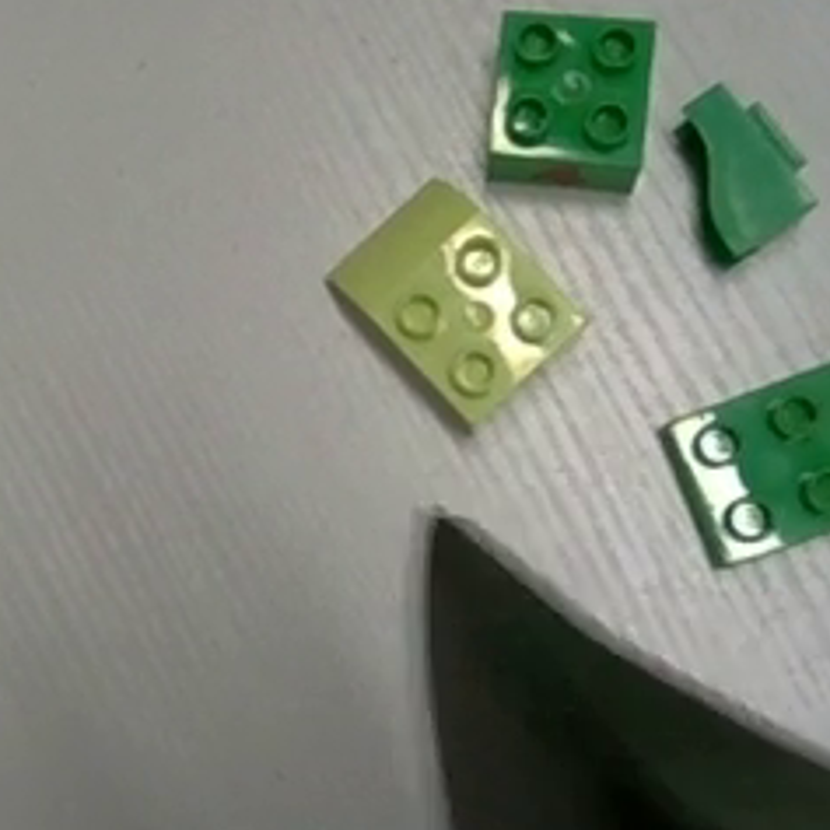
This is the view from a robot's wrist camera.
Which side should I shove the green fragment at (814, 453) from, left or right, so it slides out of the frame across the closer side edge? Left
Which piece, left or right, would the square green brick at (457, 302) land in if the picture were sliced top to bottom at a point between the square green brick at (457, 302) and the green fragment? Left
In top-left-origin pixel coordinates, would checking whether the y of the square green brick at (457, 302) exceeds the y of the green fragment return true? No
